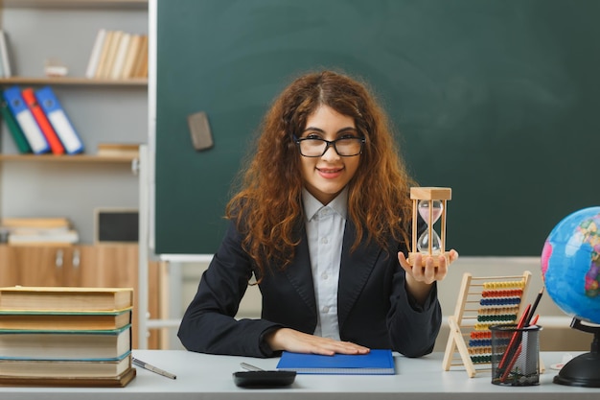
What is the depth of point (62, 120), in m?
4.77
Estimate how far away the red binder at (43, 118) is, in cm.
478.5
